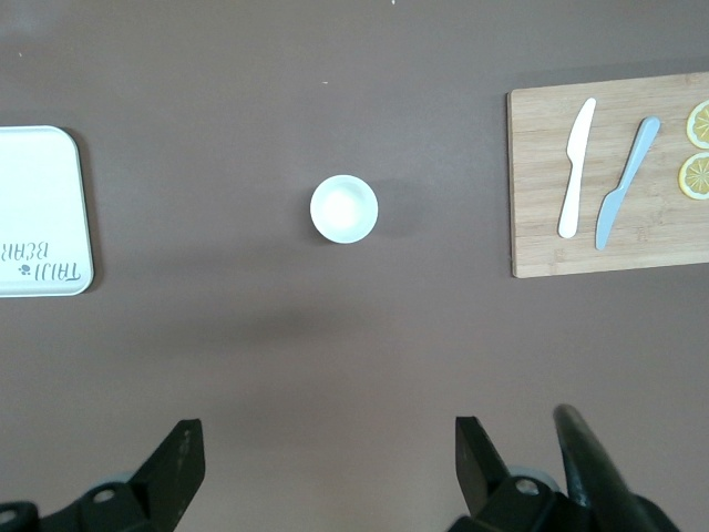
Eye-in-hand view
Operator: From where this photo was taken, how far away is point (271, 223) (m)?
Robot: 0.566 metres.
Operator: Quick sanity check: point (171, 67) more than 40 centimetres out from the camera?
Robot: Yes.
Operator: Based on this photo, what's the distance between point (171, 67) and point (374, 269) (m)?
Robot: 0.365 metres.
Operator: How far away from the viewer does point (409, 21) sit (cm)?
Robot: 52.6 centimetres.
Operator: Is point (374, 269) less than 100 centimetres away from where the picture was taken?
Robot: Yes.
